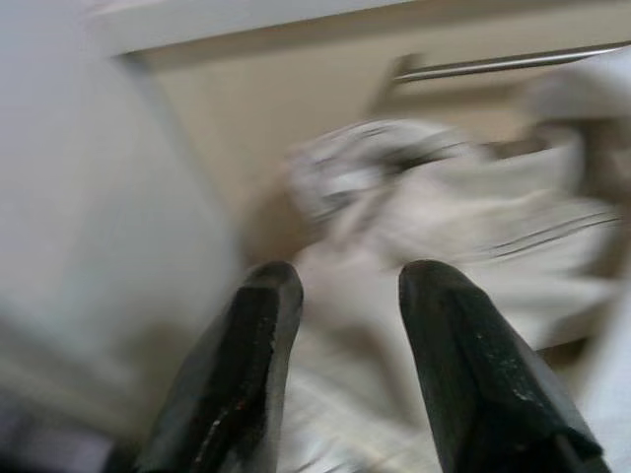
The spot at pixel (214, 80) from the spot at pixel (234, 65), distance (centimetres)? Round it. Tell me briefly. Roughly 3 cm.
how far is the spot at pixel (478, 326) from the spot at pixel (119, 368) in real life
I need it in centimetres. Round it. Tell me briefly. Approximately 32 cm.
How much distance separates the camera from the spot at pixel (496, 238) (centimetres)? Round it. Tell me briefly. Maybe 16 cm.
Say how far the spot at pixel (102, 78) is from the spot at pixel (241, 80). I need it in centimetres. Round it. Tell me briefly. My estimate is 11 cm.
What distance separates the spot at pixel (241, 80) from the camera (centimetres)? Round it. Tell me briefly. 34 cm or so.
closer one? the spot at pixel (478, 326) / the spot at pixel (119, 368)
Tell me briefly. The spot at pixel (478, 326) is the nearer one.
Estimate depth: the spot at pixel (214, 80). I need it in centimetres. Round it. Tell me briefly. Around 34 cm.
